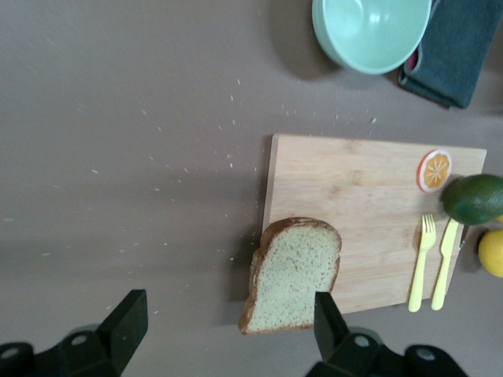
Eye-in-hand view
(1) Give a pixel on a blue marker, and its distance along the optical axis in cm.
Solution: Not in this picture
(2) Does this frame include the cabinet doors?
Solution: No
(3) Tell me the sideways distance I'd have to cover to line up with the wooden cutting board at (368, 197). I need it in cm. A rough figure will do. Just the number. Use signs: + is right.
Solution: +16
